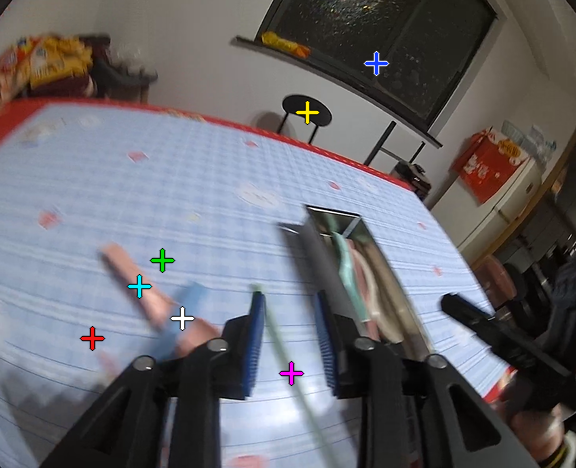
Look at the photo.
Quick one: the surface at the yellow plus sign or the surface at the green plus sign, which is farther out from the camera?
the surface at the yellow plus sign
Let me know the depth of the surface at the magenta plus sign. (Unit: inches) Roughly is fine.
7 in
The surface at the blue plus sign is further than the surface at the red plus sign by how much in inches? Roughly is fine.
40 in
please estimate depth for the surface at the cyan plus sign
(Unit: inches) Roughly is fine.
6 in
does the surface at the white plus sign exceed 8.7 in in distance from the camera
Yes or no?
no
